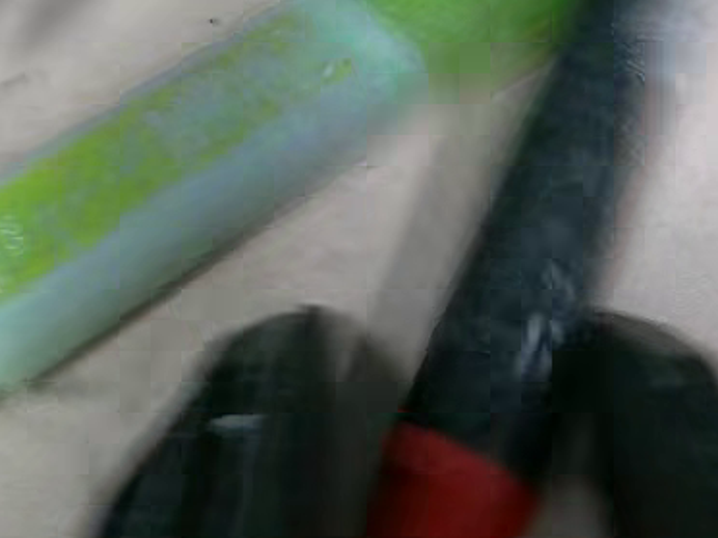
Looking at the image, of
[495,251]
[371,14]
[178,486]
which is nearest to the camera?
[178,486]

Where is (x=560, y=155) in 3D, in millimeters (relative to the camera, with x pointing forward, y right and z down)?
(101, 27, -15)

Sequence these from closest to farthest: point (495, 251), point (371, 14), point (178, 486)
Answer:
point (178, 486) < point (495, 251) < point (371, 14)

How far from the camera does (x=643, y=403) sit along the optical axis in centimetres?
7.7

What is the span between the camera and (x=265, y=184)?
0.107 metres

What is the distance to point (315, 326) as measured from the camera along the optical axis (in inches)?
3.82

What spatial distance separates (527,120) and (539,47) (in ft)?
0.058

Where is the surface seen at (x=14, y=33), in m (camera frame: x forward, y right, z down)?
(0.130, -0.059, -0.041)

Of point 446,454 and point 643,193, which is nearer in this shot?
point 446,454

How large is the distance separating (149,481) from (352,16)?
75 millimetres

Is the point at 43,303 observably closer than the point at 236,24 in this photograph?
Yes

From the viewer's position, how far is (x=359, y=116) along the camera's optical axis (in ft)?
0.365

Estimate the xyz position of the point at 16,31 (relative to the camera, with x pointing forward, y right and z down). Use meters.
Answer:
(0.130, -0.059, -0.041)

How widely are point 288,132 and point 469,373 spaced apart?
0.044 m

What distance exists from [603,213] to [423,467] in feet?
0.135

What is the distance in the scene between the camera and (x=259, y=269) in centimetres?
10.7

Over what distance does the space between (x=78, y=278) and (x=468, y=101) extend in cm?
6.3

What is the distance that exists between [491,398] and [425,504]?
0.045 ft

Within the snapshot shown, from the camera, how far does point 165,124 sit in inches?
4.15

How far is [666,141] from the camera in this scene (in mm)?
113

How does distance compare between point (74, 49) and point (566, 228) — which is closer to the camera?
point (566, 228)

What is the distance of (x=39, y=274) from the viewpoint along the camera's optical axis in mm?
97

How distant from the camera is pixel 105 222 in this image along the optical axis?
10.0 centimetres
